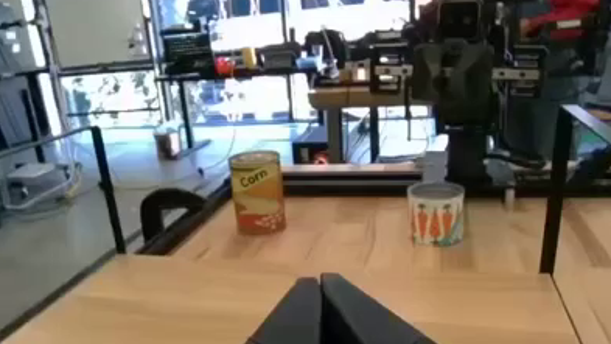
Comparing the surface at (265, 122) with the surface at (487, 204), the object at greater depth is the surface at (265, 122).
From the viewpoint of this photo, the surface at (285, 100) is 4.14 m away.
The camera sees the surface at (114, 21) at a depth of 4.25 m.
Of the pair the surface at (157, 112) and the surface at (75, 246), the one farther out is the surface at (157, 112).
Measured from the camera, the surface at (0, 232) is 3.14 m away.
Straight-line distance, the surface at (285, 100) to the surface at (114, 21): 1.62 m.
